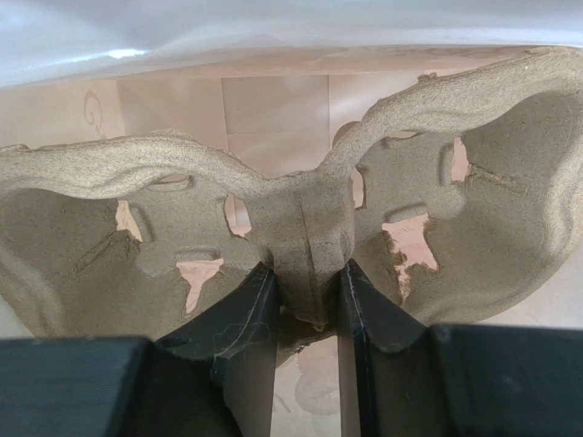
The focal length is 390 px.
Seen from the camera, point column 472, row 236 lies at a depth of 171 millimeters.
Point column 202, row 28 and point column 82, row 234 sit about 99 millimeters from each other.
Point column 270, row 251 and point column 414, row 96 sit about 60 millimeters from each other.
